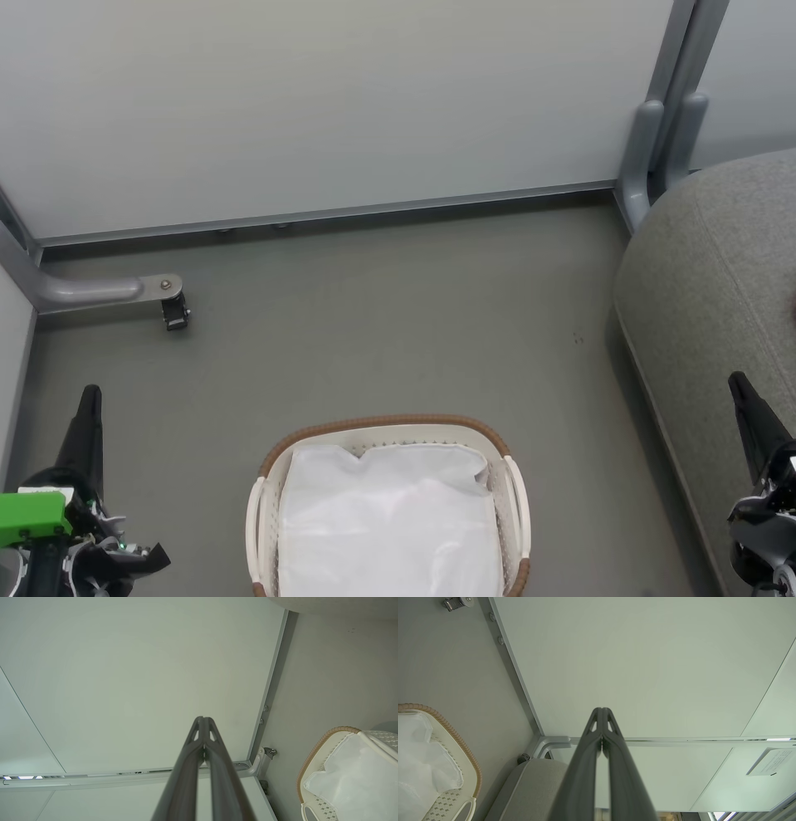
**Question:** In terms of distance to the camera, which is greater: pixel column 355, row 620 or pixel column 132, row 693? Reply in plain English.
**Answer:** Ranking pixel column 355, row 620 and pixel column 132, row 693 by depth, the farther comes out as pixel column 132, row 693.

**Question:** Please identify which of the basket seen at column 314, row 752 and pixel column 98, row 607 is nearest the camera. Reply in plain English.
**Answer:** Checking the basket seen at column 314, row 752 against pixel column 98, row 607, the one with less depth is the basket seen at column 314, row 752.

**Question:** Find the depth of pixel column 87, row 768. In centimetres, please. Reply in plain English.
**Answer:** Pixel column 87, row 768 has a depth from the camera of 91.0 cm.

